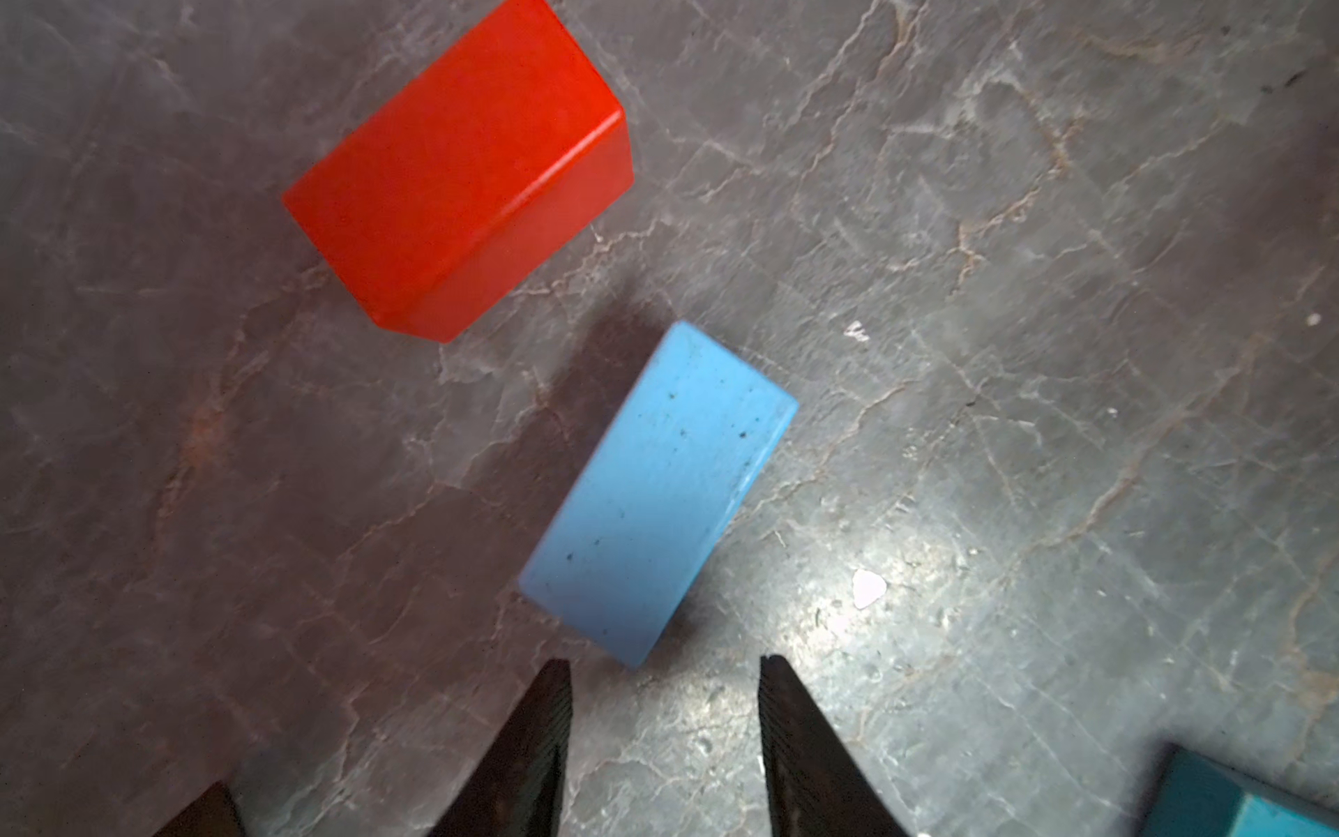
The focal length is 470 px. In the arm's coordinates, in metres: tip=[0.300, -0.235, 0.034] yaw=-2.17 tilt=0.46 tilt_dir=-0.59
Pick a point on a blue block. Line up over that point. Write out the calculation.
Blue block: at (694, 431)
Spot straight below the gripper: (666, 629)
Error right in the picture ≈ 0.005 m
Error up in the picture ≈ 0.047 m
Picture right, in the arm's axes = (cos(yaw), sin(yaw)) = (cos(-2.17), sin(-2.17)) = (-0.564, -0.826)
Picture up, in the arm's axes = (-sin(yaw), cos(yaw)) = (0.826, -0.564)
Move = error right × picture right + error up × picture up = 0.005 × (-0.564, -0.826) + 0.047 × (0.826, -0.564) = (0.036, -0.031) m
Goal = tip + move = (0.300, -0.235) + (0.036, -0.031) = (0.336, -0.266) m
Distance to move = √(0.036² + (-0.031)²) = 0.048 m
Lined up already (within 0.02 m)? 0.048 ≥ 0.02, so no
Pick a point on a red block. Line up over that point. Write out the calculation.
Red block: at (476, 172)
Spot straight below the gripper: (666, 629)
Error right in the picture ≈ -0.035 m
Error up in the picture ≈ 0.092 m
Picture right, in the arm's axes = (cos(yaw), sin(yaw)) = (cos(-2.17), sin(-2.17)) = (-0.564, -0.826)
Picture up, in the arm's axes = (-sin(yaw), cos(yaw)) = (0.826, -0.564)
Move = error right × picture right + error up × picture up = -0.035 × (-0.564, -0.826) + 0.092 × (0.826, -0.564) = (0.096, -0.023) m
Goal = tip + move = (0.300, -0.235) + (0.096, -0.023) = (0.396, -0.258) m
Distance to move = √(0.096² + (-0.023)²) = 0.099 m
Lined up already (within 0.02 m)? 0.099 ≥ 0.02, so no
